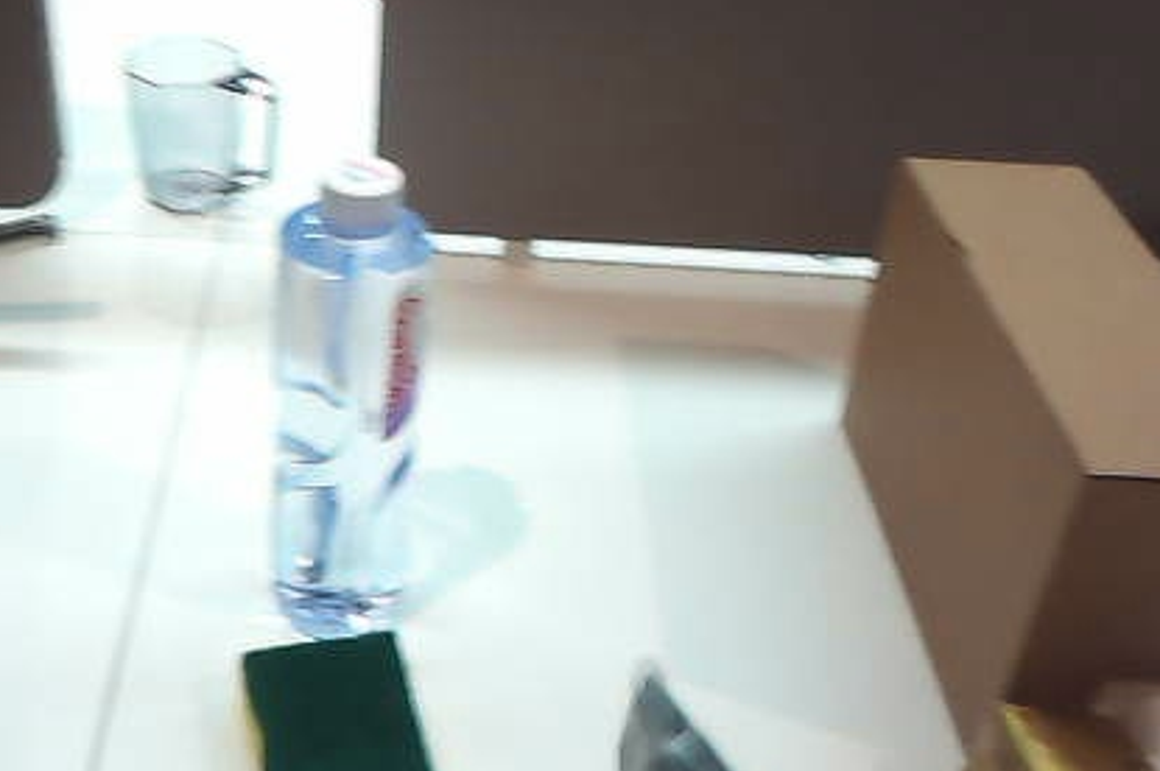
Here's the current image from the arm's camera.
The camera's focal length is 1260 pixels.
> Suppose a robot drags the brown cardboard box seen at <1060, 437> a little to the right. Relative to the image, is that away from the centre or toward the centre?
(1) away from the centre
(2) toward the centre
(1)
> Taking min over x of the image's centre point and the sponge seen at <345, 764>, which would be picked, the centre or the object?
(1) the object
(2) the centre
(1)
> Going from the bottom of the image toward the top, which do you get to later: the white cap seen at <364, 185> or the sponge seen at <345, 764>?
(1) the sponge
(2) the white cap
(2)
> If something struck the sponge seen at <345, 764> on its right as seen in the photo, would the sponge seen at <345, 764> move toward the edge or the middle of the frame?
(1) the edge
(2) the middle
(1)
